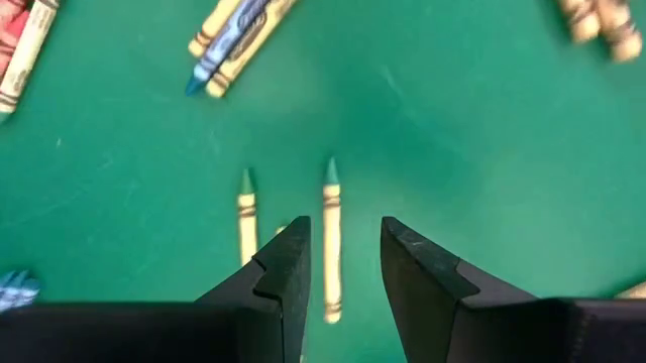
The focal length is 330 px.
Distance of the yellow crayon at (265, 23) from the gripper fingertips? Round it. Around 11 centimeters
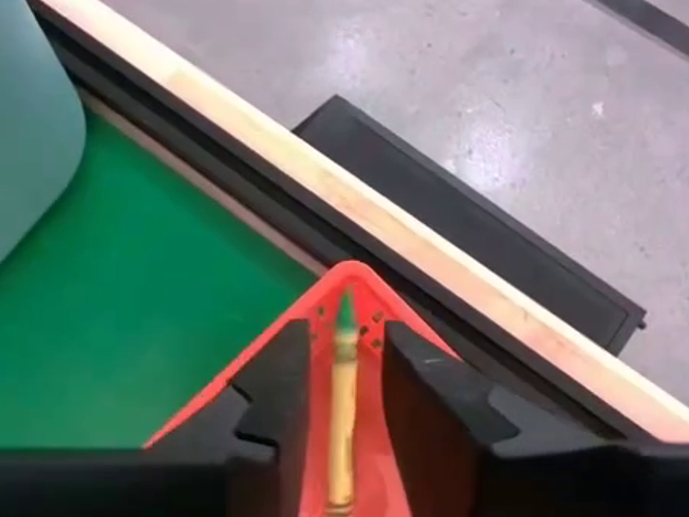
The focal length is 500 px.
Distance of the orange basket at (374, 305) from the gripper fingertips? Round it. Around 5 centimeters
